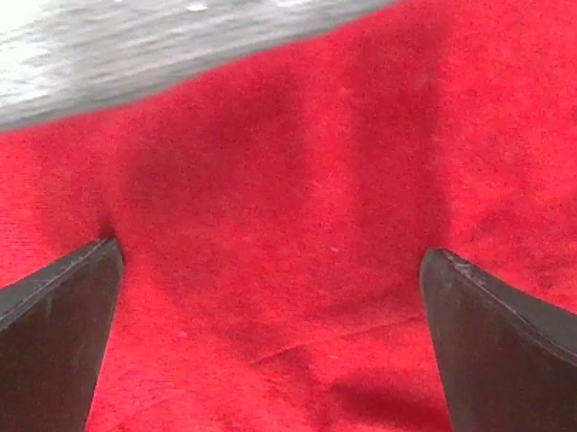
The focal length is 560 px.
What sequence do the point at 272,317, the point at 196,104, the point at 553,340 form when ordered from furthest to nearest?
1. the point at 272,317
2. the point at 196,104
3. the point at 553,340

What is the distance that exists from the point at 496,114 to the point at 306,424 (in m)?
0.10

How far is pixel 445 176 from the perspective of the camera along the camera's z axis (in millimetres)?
147

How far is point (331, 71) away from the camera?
0.456 ft

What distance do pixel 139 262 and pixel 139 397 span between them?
0.158ft

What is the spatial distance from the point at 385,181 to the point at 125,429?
0.12 metres

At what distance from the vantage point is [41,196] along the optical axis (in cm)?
14.6

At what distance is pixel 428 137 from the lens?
144mm

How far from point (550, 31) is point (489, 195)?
43 mm

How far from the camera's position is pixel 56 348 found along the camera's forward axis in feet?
0.36

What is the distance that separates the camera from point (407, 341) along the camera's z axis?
16.4 centimetres

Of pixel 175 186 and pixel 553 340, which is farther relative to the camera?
pixel 175 186

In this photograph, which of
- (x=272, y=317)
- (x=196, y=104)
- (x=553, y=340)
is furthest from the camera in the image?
(x=272, y=317)

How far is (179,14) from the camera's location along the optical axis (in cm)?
14.3

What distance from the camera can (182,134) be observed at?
0.469ft

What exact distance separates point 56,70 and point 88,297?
66 mm

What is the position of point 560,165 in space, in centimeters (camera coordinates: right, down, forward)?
(7.0, -1.3, 14.4)

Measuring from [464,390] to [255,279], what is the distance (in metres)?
0.06

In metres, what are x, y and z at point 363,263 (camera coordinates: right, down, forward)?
(0.021, 0.013, 0.155)

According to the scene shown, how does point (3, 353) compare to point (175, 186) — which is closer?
point (3, 353)

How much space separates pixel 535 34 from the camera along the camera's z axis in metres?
0.13

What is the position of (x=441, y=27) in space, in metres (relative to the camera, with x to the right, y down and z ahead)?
(0.037, -0.046, 0.135)

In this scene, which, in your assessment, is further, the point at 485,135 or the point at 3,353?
the point at 485,135
